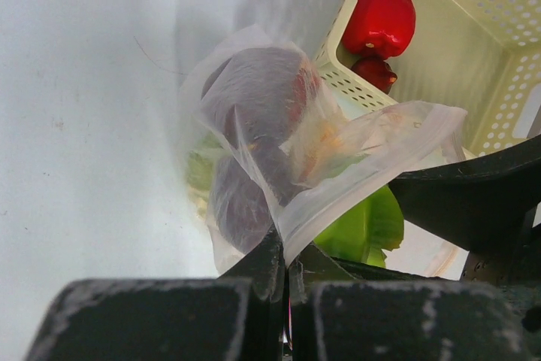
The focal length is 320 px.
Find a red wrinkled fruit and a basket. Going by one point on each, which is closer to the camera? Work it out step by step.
Red wrinkled fruit: at (370, 68), depth ≈ 35.0 cm
Basket: at (490, 56), depth ≈ 45.5 cm
Comparison: 35.0 < 45.5
Closer to the camera: red wrinkled fruit
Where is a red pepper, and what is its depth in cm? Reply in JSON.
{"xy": [379, 30], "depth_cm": 32.2}
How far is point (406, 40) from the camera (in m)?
0.337
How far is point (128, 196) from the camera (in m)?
0.321
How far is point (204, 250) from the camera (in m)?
0.353
